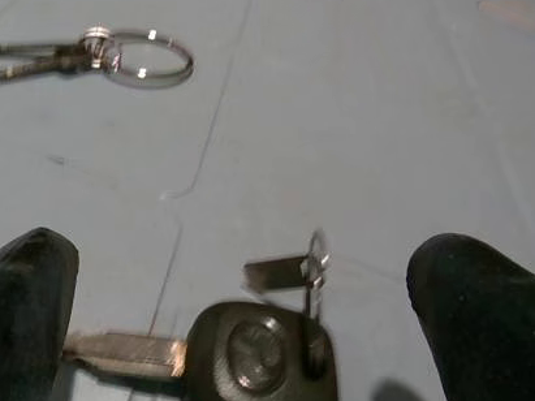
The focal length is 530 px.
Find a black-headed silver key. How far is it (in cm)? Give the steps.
Location: (254, 392)
Opposite edges: (107, 374), (335, 374)
Span in pixels = 335 - 107 = 228 px
Actual span ~ 5.1 cm
Depth = focal length * actual span / span in pixels = 530 * 5.1 / 228 = 11.9 cm
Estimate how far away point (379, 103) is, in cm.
23.2
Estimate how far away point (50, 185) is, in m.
0.165
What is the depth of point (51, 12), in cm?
25.0
